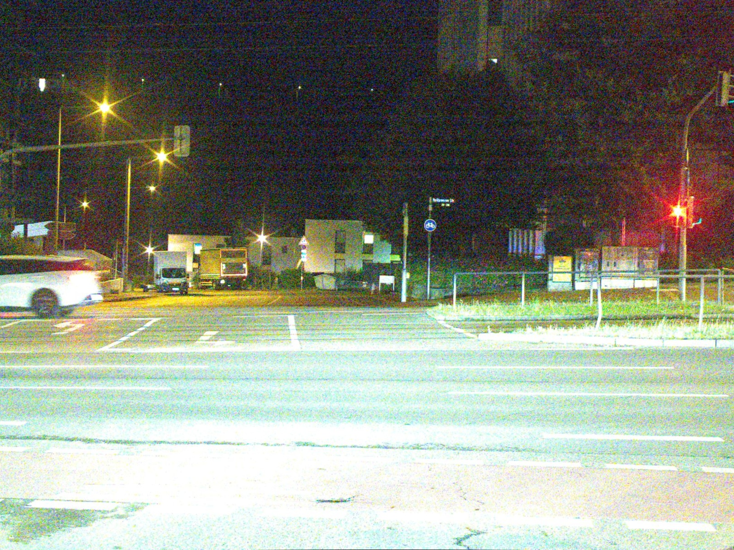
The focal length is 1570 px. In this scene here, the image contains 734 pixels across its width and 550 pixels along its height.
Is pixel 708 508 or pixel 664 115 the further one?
pixel 664 115

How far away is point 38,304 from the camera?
122 feet

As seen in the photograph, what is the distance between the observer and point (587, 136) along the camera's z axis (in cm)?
5231

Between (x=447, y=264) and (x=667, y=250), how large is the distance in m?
9.94

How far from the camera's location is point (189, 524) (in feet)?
29.4

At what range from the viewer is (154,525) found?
8.92 m

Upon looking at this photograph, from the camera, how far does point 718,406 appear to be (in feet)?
52.7

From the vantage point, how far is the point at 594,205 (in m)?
51.6

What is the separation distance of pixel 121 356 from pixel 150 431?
9.47m

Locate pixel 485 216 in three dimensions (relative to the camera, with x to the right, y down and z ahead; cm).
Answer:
(447, -221, 5918)

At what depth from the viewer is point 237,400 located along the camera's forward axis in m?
16.2

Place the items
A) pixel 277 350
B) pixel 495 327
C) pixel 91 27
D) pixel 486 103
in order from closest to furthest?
1. pixel 277 350
2. pixel 91 27
3. pixel 495 327
4. pixel 486 103

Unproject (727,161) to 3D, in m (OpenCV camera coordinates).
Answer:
(14.22, -4.45, 61.85)

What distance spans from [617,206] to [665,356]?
2990 centimetres

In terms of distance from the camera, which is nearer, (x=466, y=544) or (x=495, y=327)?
(x=466, y=544)

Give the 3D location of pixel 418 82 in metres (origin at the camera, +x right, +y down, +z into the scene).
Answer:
(1.96, -7.33, 60.18)

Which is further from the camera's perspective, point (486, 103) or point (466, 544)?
point (486, 103)

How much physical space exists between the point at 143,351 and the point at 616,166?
32946 mm

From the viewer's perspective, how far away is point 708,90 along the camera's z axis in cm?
5080

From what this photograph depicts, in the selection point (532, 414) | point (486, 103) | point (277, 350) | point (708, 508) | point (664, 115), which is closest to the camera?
point (708, 508)

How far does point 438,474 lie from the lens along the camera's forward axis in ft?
36.3

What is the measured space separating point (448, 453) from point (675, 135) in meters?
41.3

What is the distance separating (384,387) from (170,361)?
189 inches
